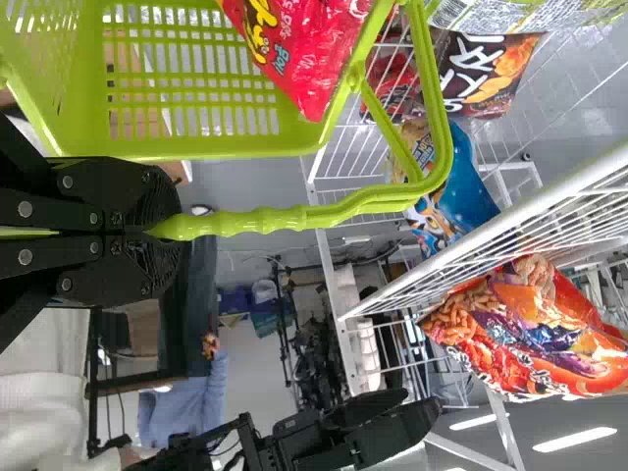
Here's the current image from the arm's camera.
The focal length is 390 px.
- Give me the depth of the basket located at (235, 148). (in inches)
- Looks like 13.3in.
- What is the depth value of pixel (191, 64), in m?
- It's roughly 0.342m from the lens.
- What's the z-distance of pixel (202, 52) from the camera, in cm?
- It's roughly 34.6cm from the lens.
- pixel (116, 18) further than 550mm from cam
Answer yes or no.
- no
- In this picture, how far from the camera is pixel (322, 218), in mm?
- About 183mm from the camera.
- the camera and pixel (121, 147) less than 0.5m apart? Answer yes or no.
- yes
